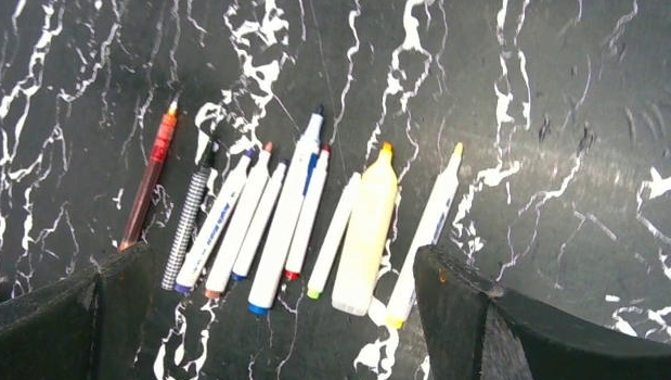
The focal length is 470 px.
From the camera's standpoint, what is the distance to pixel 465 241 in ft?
0.897

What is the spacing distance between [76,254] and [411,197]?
0.270 m

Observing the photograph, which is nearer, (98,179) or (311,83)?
(311,83)

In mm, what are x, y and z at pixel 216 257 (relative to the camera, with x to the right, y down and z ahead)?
(-81, 46, 314)

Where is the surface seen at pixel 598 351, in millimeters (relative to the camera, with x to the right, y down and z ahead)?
(35, 21, 63)

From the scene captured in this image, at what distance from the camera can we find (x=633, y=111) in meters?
0.253

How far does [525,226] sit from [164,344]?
0.255 meters

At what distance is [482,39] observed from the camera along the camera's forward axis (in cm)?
28.0

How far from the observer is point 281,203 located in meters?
0.299

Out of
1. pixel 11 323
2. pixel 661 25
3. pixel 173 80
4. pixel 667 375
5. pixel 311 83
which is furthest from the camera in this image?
pixel 173 80

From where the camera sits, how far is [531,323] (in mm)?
83

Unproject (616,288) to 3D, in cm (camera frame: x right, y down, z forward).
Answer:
(14.5, 5.1, 24.9)

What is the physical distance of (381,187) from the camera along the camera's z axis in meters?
0.279

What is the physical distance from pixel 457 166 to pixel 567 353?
0.713 feet

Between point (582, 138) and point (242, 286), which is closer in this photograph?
point (582, 138)

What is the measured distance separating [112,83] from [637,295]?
0.379 metres

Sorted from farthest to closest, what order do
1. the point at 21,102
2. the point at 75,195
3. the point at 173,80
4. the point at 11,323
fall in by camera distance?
the point at 21,102
the point at 75,195
the point at 173,80
the point at 11,323

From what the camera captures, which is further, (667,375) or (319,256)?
(319,256)

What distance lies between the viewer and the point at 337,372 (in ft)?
0.952

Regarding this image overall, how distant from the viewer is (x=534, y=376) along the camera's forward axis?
74 millimetres

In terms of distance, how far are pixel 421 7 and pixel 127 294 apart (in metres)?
0.246

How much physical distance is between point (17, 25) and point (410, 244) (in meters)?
0.396

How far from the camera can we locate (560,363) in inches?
2.65
